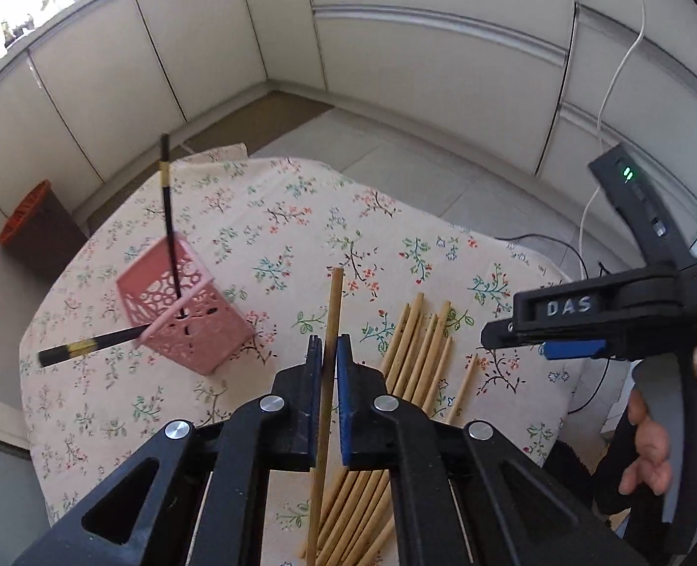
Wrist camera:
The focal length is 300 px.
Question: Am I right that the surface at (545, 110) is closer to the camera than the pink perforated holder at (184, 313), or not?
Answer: No

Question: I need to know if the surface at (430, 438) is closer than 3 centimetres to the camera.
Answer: No

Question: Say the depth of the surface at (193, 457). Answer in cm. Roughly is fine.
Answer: 6

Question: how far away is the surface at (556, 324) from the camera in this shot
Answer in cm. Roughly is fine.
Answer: 12

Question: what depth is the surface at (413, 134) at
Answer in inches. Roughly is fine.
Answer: 33

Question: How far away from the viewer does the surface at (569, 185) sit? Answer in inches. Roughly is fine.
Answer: 21

